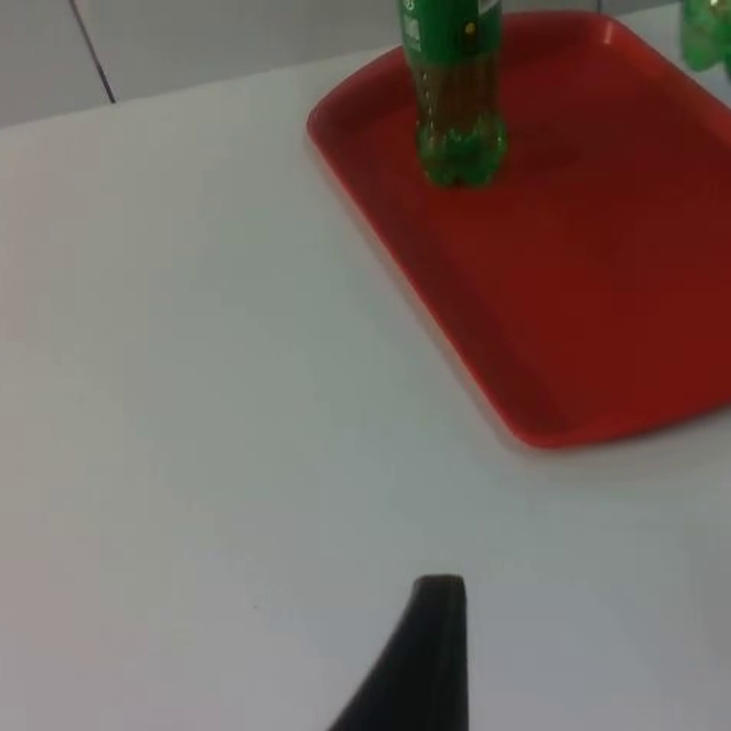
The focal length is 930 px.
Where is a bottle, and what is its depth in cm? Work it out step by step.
Pixel: (451, 37)
Endpoints: (416, 93), (497, 90)
Size in pixels = sqrt((497 - 416)^2 + (93 - 90)^2) = 81 px
Real size ≈ 5.0 cm
Depth = focal length * real size / size in pixels = 930 * 5.0 / 81 = 57.4 cm
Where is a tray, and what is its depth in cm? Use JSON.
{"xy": [651, 267], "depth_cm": 56.5}
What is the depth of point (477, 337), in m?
0.534
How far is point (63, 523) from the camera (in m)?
0.480
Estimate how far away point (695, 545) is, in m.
0.447
